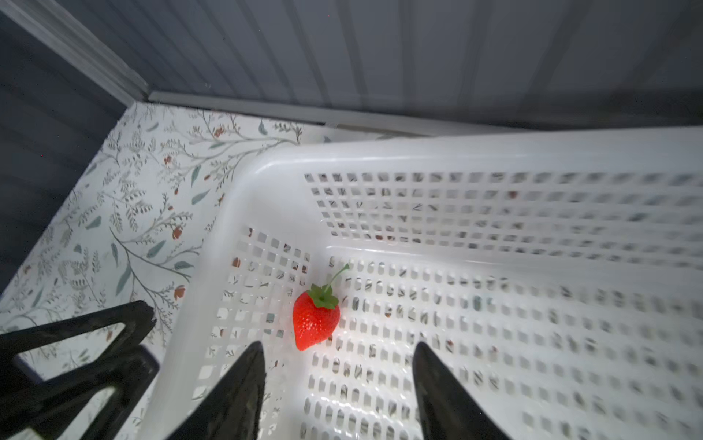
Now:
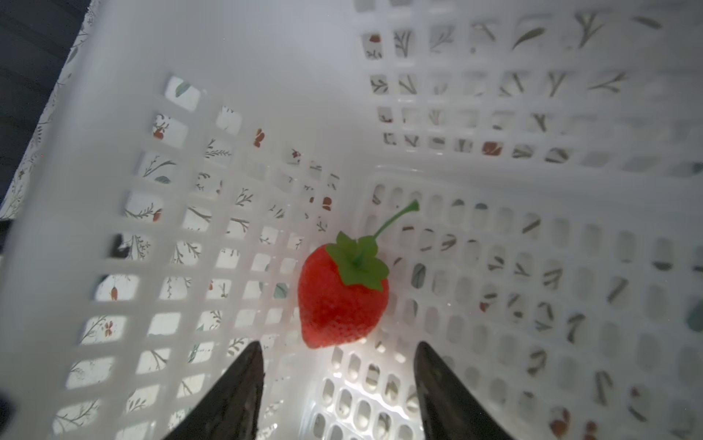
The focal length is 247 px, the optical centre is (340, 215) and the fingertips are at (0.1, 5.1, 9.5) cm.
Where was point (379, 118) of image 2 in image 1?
[327, 225]
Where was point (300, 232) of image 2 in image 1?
[291, 286]
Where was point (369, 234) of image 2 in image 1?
[328, 283]
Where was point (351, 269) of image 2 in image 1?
[319, 301]
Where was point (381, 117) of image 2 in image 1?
[328, 224]
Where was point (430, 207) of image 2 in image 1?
[358, 266]
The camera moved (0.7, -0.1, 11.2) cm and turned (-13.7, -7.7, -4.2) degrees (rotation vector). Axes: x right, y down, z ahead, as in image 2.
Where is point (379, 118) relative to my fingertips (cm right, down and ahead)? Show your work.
In image 1: (327, 225)
Lens distortion: small, but non-square pixels can throw off triangulation
Depth by eye ~ 11.1 cm
Right of the camera ~ 1.7 cm
Down from the camera ~ -4.1 cm
Offset = (right, down, depth) - fingertips = (1.7, -4.1, 11.1) - (0.1, 5.1, 9.5) = (1.6, -9.2, 1.6) cm
Would the fingertips close on that exact spot? no
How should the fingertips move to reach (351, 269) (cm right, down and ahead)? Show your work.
In image 1: (319, 301)
Lens distortion: small, but non-square pixels can throw off triangulation
Depth by eye ~ 11.9 cm
Right of the camera ~ 0.5 cm
Down from the camera ~ 2.4 cm
Offset = (right, down, depth) - fingertips = (0.5, 2.4, 11.9) - (0.1, 5.1, 9.5) = (0.4, -2.7, 2.4) cm
Would the fingertips close on that exact spot? no
